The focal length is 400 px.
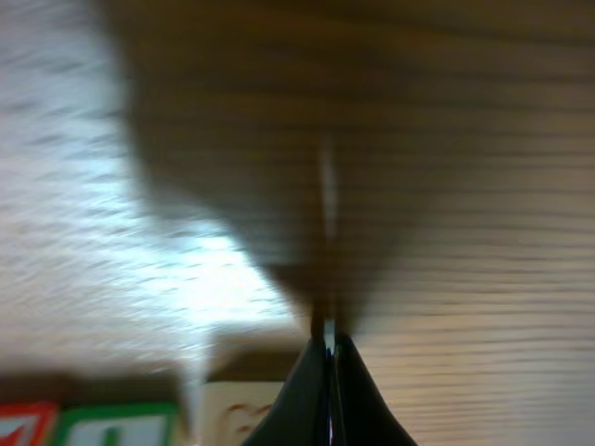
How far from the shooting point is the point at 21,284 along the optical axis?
0.080m

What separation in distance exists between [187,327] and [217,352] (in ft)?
0.037

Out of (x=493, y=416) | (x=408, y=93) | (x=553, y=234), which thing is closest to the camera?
(x=408, y=93)

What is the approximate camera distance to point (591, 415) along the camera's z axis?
13.9cm

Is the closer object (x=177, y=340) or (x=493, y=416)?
(x=177, y=340)

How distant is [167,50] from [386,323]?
0.074 meters

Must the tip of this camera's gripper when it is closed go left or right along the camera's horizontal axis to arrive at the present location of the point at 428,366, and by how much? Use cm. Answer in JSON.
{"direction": "right", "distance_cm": 3.0}

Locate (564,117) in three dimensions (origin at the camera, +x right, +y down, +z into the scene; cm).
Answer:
(4.5, -1.8, 6.4)

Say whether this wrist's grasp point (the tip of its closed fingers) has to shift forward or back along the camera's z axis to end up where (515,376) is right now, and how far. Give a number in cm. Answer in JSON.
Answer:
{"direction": "forward", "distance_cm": 2.2}

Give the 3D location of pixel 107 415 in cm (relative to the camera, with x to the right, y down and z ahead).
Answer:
(-4.9, 5.0, 10.7)

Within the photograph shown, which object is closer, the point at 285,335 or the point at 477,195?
the point at 477,195

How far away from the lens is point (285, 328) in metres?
0.094

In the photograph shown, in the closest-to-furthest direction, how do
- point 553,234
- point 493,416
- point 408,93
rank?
1. point 408,93
2. point 553,234
3. point 493,416

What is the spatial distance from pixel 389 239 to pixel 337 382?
2.8cm

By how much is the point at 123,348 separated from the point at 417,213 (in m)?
0.073

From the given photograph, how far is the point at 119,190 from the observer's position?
0.225 ft

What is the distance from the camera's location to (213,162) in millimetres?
66

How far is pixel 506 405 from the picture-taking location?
12.8 cm

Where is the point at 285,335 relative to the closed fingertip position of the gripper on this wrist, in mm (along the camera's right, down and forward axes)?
(-8, -8, 1)

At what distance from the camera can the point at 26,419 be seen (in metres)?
0.103

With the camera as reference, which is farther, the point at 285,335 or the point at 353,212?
the point at 285,335

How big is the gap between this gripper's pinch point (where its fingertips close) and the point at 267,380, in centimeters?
2.1

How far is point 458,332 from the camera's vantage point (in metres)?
0.100

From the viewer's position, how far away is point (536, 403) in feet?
0.423

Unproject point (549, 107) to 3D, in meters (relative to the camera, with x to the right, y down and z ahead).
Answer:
(0.042, -0.019, 0.063)

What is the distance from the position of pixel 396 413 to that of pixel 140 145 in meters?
0.110

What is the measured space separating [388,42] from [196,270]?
2.13 inches
